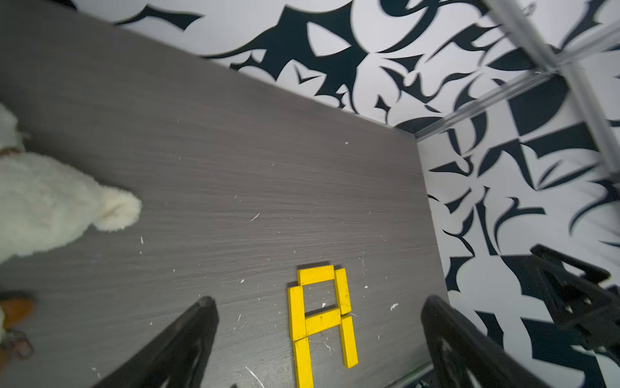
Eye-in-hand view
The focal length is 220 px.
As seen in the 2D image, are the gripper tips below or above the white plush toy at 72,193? below
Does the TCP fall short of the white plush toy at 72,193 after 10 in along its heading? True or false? false
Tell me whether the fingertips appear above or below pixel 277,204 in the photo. below
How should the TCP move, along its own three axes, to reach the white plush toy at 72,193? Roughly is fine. left: 0.31 m, down: 0.04 m and forward: 0.18 m
